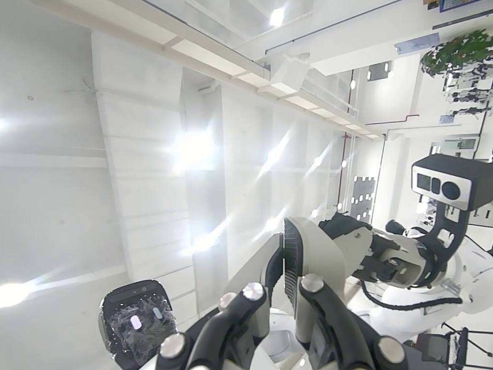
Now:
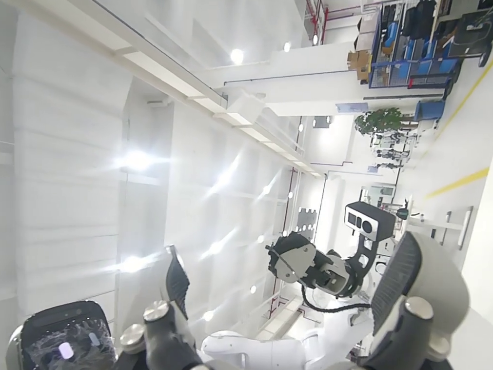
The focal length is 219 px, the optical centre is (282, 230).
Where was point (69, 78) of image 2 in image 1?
[134, 81]
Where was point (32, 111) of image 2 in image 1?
[112, 118]
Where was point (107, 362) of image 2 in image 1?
[168, 333]
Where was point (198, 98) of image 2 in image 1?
[241, 75]
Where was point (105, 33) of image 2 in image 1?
[153, 29]
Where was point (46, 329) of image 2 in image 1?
[121, 303]
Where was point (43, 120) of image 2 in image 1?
[121, 125]
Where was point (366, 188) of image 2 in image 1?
[438, 144]
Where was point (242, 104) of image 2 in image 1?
[286, 71]
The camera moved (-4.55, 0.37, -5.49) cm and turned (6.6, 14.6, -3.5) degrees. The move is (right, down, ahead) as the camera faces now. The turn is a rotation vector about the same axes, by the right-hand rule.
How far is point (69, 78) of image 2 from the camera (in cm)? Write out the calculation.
Same point in image 1: (134, 81)
Lens distortion: small
Corrected for the turn = (134, 81) rotated by (-6.6, -14.6, 3.5) degrees = (63, 75)
Shift in x = 63 − 69 = -6 px, too small to triangulate
Depth ≈ 353.9 cm
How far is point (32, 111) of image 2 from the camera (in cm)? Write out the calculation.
Same point in image 1: (112, 118)
Lens distortion: small
Corrected for the turn = (112, 118) rotated by (-6.6, -14.6, 3.5) degrees = (23, 109)
Shift in x = 23 − 32 = -9 px, too small to triangulate
Depth ≈ 327.7 cm
